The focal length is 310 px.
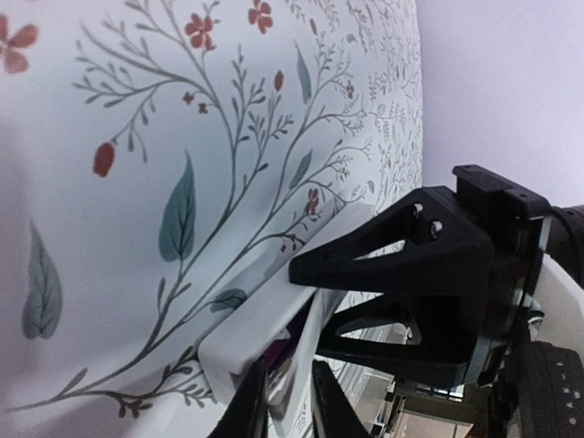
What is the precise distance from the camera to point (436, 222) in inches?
4.98

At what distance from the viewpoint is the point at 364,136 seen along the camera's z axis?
234mm

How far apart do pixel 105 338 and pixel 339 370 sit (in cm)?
24.2

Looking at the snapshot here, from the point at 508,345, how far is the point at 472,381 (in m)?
0.026

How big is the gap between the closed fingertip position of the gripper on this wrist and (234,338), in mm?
23

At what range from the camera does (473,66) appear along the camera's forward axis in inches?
20.00

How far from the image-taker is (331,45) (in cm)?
16.4

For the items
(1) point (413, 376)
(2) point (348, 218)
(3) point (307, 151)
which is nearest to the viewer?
(1) point (413, 376)

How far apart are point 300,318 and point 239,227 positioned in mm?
47

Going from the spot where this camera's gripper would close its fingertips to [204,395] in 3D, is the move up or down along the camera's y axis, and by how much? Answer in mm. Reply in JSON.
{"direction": "down", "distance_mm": 18}

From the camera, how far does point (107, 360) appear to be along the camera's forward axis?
0.068 m

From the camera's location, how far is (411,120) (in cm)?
43.9

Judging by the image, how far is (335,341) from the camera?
0.134 meters

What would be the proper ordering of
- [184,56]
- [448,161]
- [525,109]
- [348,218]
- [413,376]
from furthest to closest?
[448,161] > [525,109] > [348,218] > [413,376] > [184,56]

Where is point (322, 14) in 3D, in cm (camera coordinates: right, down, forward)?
(1.9, -11.3, 15.0)

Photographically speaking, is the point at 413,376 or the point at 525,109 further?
the point at 525,109

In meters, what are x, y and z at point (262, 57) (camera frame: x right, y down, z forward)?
(-0.011, -0.061, 0.111)

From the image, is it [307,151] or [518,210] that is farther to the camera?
[307,151]

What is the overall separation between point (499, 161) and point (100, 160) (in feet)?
2.381

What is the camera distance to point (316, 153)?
0.530 ft

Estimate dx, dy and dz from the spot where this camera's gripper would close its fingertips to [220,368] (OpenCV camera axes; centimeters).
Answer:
(-2.4, 0.0, 0.3)

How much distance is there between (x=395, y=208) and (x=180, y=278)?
0.103 metres

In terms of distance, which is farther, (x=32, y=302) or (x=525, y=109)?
(x=525, y=109)

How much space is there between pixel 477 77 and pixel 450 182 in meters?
0.246

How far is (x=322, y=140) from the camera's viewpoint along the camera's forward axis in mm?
167

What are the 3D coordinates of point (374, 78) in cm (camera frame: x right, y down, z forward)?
(7.4, -11.8, 24.5)

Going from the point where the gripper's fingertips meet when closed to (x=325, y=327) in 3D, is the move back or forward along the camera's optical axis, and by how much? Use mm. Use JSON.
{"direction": "forward", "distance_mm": 50}
